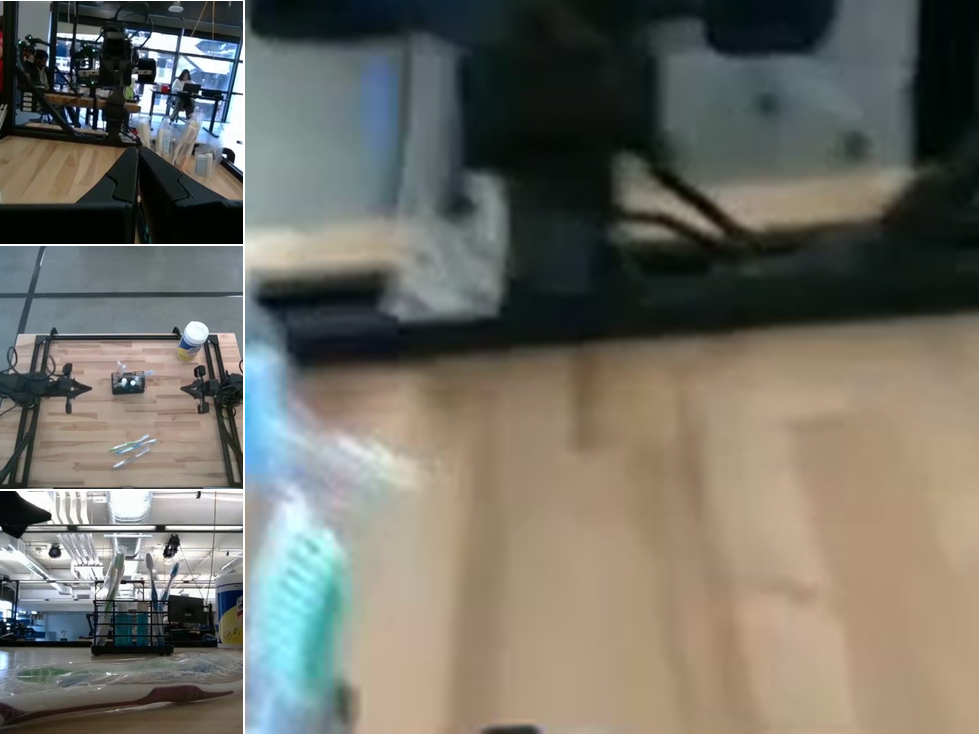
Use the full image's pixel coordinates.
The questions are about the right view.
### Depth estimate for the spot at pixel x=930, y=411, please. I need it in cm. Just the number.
64.5

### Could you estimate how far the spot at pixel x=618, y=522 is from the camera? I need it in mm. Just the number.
584

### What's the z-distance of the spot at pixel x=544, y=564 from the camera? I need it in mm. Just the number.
561

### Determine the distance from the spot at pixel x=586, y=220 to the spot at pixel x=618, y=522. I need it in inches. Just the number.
6.5

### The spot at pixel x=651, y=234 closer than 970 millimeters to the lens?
yes

